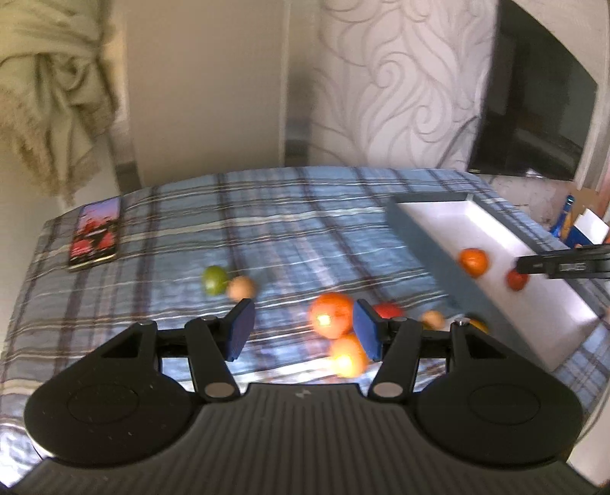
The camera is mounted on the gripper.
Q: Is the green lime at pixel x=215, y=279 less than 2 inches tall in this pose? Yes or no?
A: yes
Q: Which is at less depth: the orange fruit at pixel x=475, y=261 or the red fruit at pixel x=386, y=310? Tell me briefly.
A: I'd say the red fruit.
